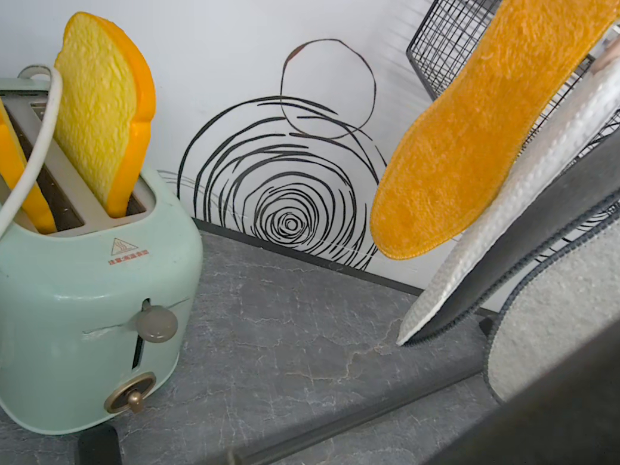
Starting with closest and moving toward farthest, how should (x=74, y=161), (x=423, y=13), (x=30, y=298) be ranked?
(x=30, y=298)
(x=74, y=161)
(x=423, y=13)

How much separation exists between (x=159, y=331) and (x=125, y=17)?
335 mm

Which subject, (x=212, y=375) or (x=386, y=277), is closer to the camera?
(x=212, y=375)

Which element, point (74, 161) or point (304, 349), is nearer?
point (74, 161)

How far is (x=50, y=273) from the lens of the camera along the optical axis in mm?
237

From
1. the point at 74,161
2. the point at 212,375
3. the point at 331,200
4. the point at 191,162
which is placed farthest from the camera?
the point at 331,200

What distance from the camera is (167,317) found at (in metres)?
0.263

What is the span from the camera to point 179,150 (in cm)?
52.8

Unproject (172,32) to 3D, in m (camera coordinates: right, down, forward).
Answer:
(-0.145, -0.198, 0.445)

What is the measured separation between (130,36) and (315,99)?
8.18 inches

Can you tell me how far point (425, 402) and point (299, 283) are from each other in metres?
0.217

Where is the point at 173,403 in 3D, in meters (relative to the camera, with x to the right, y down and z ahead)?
(-0.125, 0.149, 0.377)

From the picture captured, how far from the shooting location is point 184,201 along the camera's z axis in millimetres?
568

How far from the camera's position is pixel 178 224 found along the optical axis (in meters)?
0.300

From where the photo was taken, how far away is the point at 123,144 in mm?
287

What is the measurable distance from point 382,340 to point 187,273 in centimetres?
32.9

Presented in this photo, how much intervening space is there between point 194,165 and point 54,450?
1.080 ft

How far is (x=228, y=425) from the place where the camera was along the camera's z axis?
0.381m

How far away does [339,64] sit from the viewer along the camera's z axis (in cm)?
47.4

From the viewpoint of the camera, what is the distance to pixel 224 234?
0.568 m

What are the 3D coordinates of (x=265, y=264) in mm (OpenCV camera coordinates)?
(-58, 41, 545)

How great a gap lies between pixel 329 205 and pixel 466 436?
0.533 meters

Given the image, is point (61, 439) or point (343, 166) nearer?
point (61, 439)
